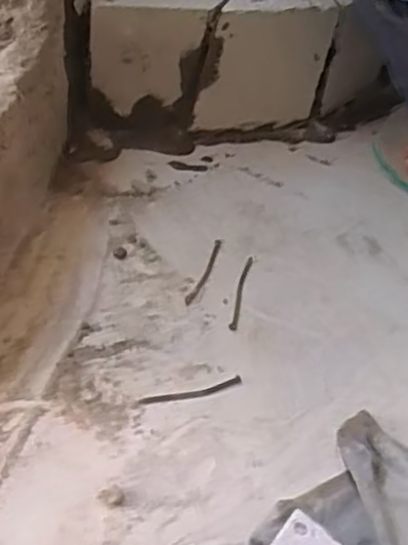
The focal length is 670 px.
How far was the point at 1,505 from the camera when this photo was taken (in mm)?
572

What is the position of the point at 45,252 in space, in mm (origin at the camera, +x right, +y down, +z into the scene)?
(-175, -22, 737)

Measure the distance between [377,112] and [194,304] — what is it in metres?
0.46

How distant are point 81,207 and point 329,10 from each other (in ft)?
1.27

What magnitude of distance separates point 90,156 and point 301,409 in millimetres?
401

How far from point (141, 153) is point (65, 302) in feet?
0.84

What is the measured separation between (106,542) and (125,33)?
531 millimetres

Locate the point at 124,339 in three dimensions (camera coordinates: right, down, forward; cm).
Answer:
(-8.0, 6.5, 68.7)

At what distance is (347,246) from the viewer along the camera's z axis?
0.81 metres

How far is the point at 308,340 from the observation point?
72.0 centimetres

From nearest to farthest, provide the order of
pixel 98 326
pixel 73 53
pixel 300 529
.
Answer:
pixel 300 529 < pixel 98 326 < pixel 73 53

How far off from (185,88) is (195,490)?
18.68 inches

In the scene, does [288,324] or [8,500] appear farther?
[288,324]

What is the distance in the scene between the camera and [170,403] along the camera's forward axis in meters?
0.65

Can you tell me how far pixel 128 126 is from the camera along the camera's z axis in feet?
2.85

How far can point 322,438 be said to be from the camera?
2.159 feet

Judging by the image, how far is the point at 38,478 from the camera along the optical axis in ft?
1.95

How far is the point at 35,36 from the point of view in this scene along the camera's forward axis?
27.52 inches

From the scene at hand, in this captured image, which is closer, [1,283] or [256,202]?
[1,283]

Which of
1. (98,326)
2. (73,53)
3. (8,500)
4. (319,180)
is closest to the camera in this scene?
(8,500)

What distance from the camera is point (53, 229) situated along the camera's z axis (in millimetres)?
758

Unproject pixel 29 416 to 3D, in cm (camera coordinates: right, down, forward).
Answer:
(-15.8, 12.7, 62.2)
